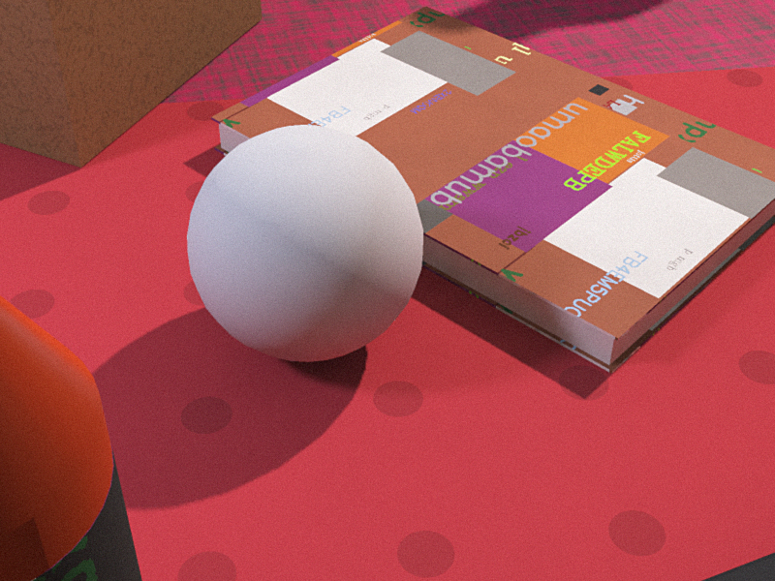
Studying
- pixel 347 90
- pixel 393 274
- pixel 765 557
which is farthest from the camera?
pixel 347 90

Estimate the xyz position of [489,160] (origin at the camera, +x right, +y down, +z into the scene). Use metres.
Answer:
(0.035, -0.045, 0.394)

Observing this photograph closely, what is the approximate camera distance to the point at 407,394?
1.078ft

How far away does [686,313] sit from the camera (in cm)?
35.6

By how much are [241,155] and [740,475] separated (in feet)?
0.52

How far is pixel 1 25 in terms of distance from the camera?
1.274 ft

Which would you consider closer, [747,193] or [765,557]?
[765,557]

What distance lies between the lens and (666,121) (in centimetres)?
41.4

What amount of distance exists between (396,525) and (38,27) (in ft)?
0.68

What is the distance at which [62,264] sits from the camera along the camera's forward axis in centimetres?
37.3

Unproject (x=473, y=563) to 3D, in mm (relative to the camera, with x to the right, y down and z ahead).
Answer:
(21, 67, 284)

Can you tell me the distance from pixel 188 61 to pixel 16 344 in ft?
0.97

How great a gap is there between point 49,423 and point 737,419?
20.6cm

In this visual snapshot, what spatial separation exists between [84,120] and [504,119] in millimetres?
149

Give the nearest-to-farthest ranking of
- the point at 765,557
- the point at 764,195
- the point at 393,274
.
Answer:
the point at 765,557 → the point at 393,274 → the point at 764,195

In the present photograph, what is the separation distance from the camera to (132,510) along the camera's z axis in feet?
0.97

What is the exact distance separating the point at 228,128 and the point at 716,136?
173 millimetres

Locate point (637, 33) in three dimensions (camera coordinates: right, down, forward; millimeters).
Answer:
(107, -110, 494)

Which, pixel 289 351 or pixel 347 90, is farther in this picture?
pixel 347 90

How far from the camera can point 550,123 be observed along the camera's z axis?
0.41m

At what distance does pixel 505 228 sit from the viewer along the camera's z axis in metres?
0.36

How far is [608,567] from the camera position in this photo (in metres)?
0.28

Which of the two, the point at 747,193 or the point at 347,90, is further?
the point at 347,90
